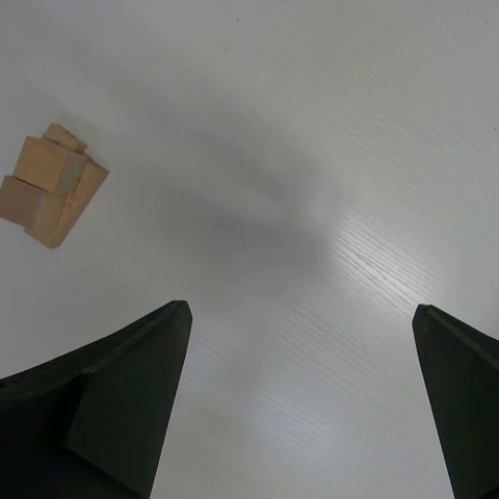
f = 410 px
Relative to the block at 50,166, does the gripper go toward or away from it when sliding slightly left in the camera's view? Toward
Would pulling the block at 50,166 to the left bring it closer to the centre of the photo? No
